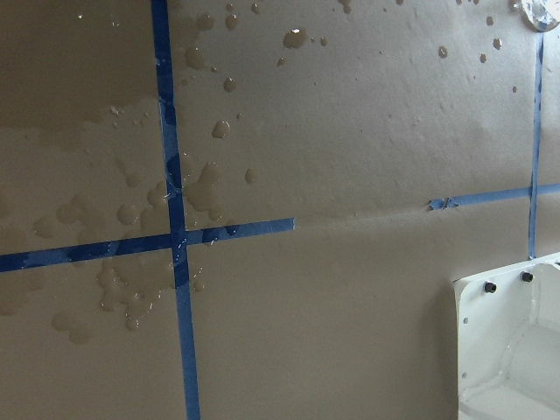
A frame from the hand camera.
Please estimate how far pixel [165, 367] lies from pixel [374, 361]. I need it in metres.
0.195
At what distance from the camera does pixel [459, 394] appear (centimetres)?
43.7
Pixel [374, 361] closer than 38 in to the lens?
yes
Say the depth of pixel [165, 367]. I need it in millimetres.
296
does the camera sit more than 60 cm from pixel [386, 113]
no
